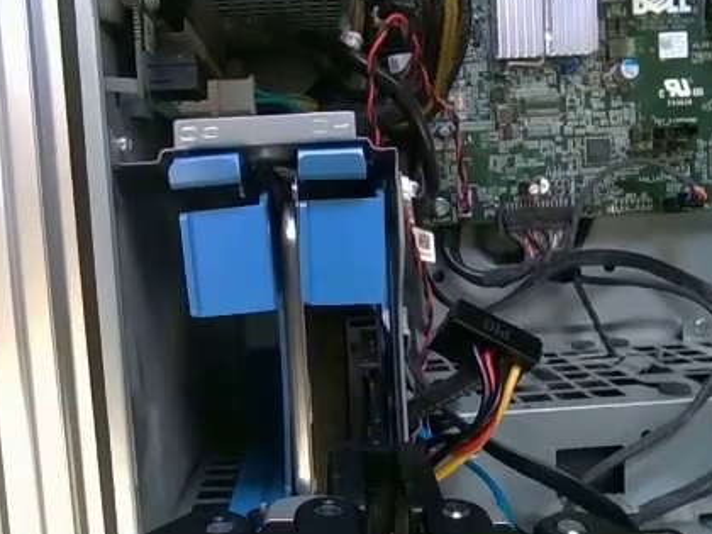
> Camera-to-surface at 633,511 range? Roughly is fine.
about 226 millimetres
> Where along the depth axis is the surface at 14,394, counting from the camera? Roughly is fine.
about 319 millimetres
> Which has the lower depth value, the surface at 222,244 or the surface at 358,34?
the surface at 222,244
